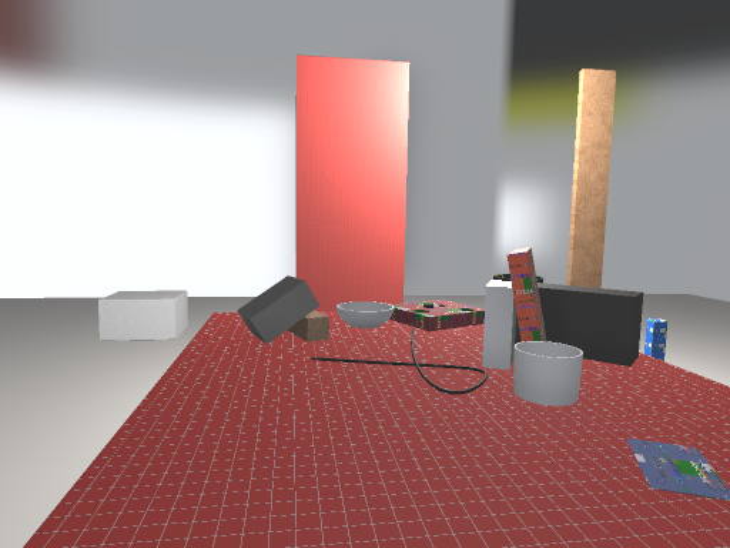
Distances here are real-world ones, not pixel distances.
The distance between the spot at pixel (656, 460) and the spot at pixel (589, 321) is 31.1 cm.
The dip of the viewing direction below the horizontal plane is 6 deg.
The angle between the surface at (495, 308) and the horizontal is 90 deg.
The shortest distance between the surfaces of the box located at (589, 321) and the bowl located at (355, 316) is 21.2 cm.
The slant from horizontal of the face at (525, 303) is 90 deg.
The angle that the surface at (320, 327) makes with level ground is 90 deg.
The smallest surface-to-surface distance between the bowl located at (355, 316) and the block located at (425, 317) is 2.1 cm.
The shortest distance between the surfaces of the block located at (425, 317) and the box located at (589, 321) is 12.2 cm.
